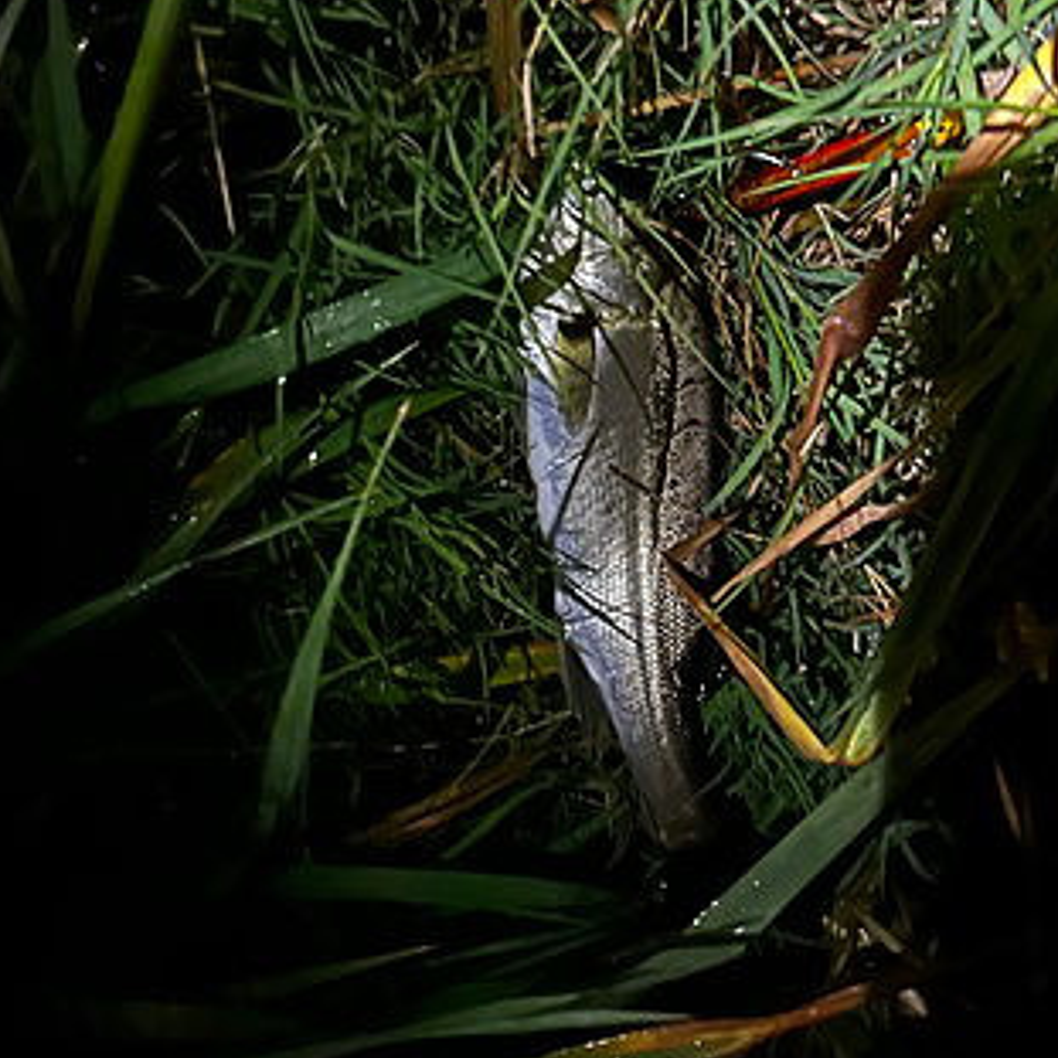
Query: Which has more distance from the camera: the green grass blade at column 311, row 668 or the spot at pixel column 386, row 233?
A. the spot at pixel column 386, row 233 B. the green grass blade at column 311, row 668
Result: A
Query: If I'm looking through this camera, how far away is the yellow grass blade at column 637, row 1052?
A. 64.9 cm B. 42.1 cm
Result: B
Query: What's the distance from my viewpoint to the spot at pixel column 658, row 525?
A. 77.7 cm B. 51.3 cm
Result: B
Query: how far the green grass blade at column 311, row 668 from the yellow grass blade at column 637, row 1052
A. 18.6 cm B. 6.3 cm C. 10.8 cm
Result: A
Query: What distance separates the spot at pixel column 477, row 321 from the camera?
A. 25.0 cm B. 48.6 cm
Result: B
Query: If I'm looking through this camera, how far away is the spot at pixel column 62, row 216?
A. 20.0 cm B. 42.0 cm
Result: B
